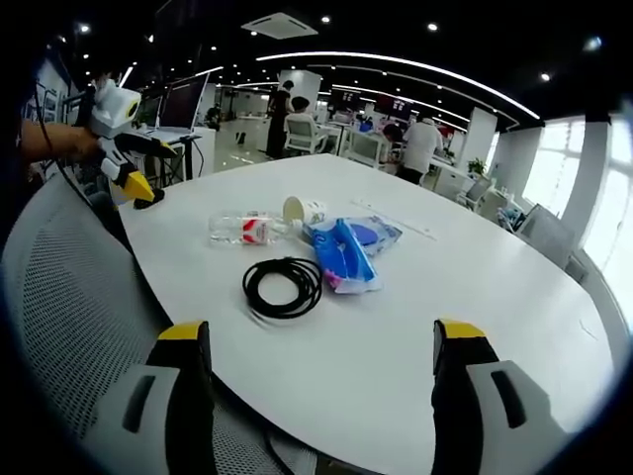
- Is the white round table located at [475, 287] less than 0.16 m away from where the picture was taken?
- No
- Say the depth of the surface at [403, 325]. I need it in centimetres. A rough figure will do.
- Roughly 28 cm
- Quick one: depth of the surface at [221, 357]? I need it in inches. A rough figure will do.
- Roughly 7 in
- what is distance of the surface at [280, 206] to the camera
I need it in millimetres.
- Roughly 534 mm
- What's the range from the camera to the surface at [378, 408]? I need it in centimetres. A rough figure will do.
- Roughly 16 cm
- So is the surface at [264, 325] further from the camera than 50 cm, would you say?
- No
